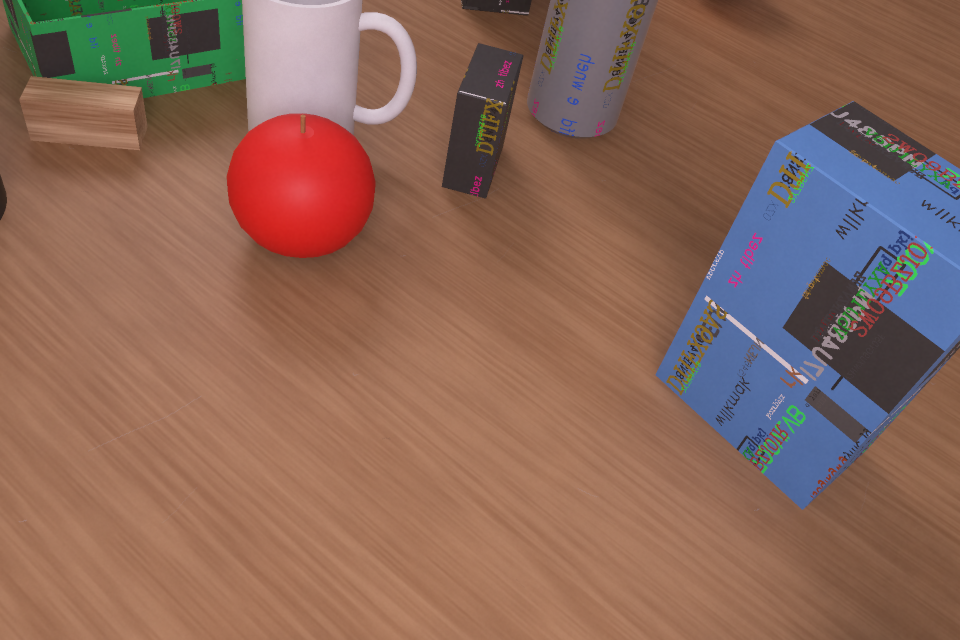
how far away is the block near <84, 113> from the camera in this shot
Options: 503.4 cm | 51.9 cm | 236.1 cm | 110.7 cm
51.9 cm
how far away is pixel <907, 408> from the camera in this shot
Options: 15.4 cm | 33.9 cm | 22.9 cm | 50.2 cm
50.2 cm
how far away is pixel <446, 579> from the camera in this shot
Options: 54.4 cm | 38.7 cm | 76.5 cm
38.7 cm
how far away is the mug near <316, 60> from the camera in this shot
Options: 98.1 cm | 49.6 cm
49.6 cm
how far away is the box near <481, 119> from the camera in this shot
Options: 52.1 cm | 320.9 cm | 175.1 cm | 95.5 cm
52.1 cm
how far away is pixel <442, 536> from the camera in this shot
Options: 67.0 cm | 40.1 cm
40.1 cm
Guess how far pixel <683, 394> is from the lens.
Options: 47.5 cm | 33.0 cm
47.5 cm
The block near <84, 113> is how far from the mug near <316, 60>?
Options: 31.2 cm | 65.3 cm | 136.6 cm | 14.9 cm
14.9 cm
